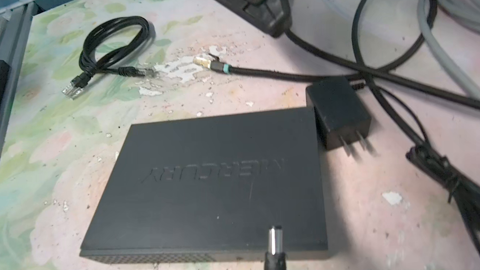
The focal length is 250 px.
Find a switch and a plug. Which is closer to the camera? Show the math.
Switch: at (211, 180), depth ~ 17.4 cm
Plug: at (274, 238), depth ~ 9.5 cm
Compare the depths: 9.5 < 17.4
Closer to the camera: plug
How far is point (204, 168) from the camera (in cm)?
18.2
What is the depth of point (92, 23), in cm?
38.6
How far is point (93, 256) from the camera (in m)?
0.159
